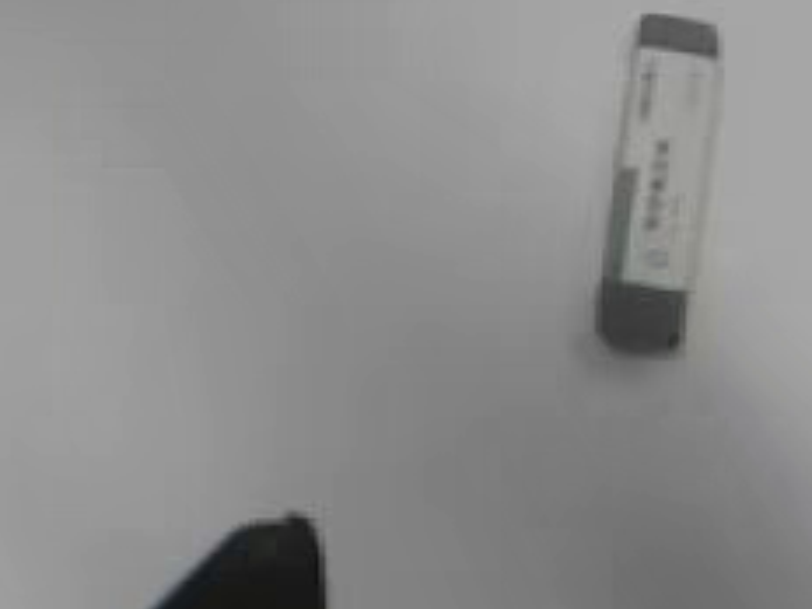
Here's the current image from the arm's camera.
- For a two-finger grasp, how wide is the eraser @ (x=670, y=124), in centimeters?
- 1.6 cm
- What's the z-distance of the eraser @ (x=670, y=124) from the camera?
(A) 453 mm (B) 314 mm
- B
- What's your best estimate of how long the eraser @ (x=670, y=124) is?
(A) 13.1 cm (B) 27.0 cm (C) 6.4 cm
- C
